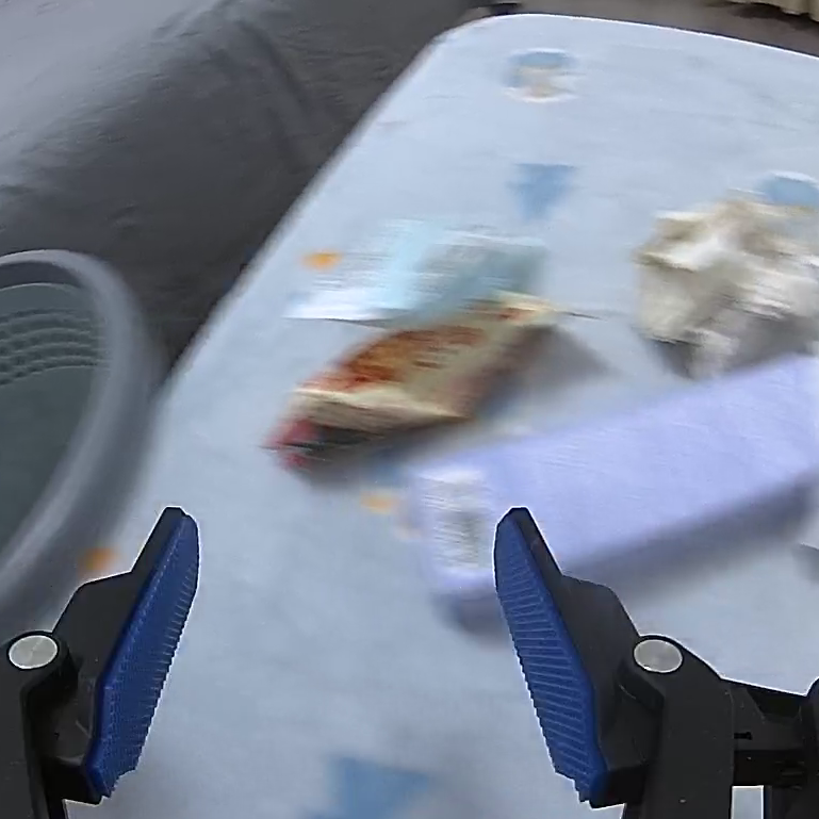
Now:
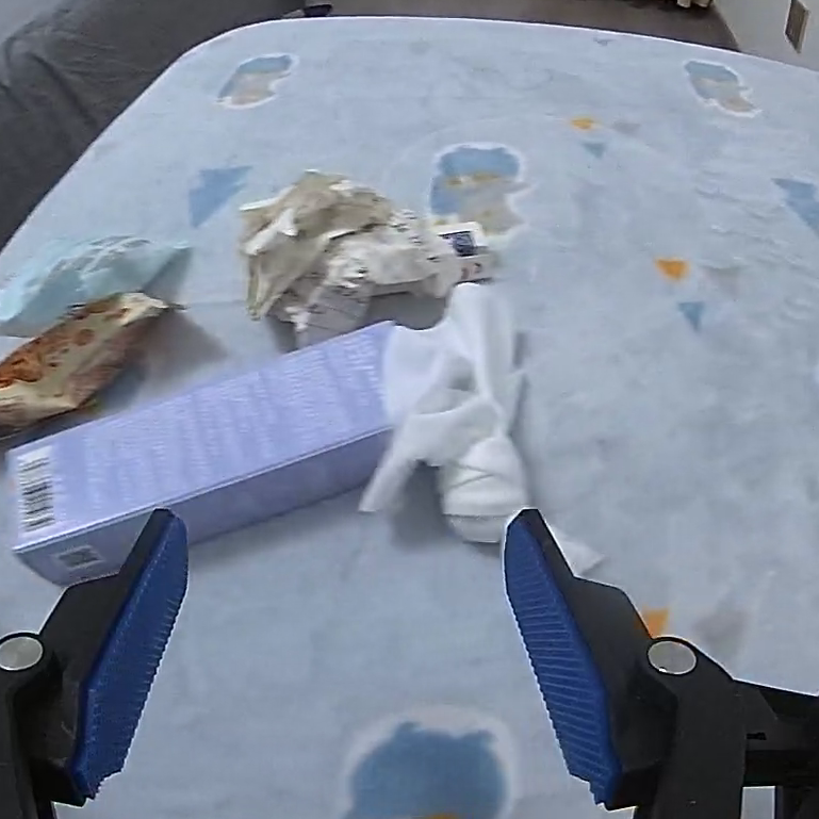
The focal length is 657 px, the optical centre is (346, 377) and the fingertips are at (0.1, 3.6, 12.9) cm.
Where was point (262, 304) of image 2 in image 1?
[669, 321]
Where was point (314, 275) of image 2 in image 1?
[725, 297]
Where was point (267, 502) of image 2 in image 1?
[700, 533]
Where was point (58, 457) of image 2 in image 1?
[493, 479]
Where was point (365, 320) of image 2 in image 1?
[765, 349]
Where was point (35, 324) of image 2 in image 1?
[427, 316]
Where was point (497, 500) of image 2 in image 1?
out of view
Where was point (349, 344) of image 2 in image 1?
[773, 374]
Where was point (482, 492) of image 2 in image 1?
out of view
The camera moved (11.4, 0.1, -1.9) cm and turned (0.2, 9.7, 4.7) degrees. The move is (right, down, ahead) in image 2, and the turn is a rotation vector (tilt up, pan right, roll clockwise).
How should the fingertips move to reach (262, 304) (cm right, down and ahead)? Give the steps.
Same point in image 1: (669, 321)
Lens distortion: too large to triangulate
Estimated depth: about 26.1 cm
Right of the camera = (x - centre x) * depth / focal length = (262 - 346) * 26.1 / 657 = -3.3 cm
Down from the camera = (y - centre y) * depth / focal length = (304 - 377) * 26.1 / 657 = -2.9 cm
Offset = (right, down, depth) - fingertips = (-3.3, -2.9, 26.1) - (0.1, 3.6, 12.9) = (-3.4, -6.5, 13.2) cm
Would the fingertips close on that exact spot? no
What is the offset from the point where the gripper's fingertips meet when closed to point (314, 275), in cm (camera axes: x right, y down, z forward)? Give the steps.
Same point in image 1: (725, 297)
Lens distortion: too large to triangulate
Estimated depth: about 25.4 cm
Right of the camera = (x - centre x) * depth / focal length = (314 - 346) * 25.4 / 657 = -1.2 cm
Down from the camera = (y - centre y) * depth / focal length = (275 - 377) * 25.4 / 657 = -3.9 cm
Offset = (right, down, depth) - fingertips = (-1.2, -3.9, 25.4) - (0.1, 3.6, 12.9) = (-1.3, -7.5, 12.5) cm
Would the fingertips close on that exact spot? no
